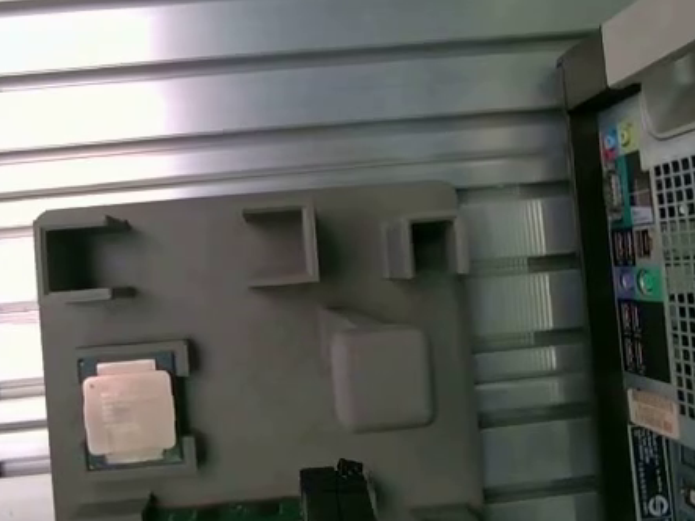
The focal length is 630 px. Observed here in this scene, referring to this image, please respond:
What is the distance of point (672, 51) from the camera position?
244 millimetres

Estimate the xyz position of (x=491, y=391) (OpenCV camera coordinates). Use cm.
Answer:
(7.6, 6.9, 33.7)

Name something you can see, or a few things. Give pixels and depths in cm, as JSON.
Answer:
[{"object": "green strip", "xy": [221, 512], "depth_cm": 30.6}]

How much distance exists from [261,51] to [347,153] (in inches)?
2.78

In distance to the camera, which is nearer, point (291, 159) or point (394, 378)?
point (394, 378)

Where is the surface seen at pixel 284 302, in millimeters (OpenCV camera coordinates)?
(-32, 21, 318)

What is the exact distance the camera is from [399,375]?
0.183 m

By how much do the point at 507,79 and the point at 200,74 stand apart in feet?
0.539

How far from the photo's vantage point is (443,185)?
1.084 ft

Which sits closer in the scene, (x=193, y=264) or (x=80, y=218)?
(x=80, y=218)

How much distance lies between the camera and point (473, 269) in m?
0.337

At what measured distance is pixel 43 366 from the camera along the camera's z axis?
30.4 centimetres

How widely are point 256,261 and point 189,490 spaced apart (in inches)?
4.76

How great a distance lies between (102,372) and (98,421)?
0.076 ft

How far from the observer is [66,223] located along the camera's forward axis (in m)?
0.271

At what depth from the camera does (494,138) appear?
34.0cm

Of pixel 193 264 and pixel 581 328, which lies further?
pixel 581 328

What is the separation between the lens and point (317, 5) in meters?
0.329
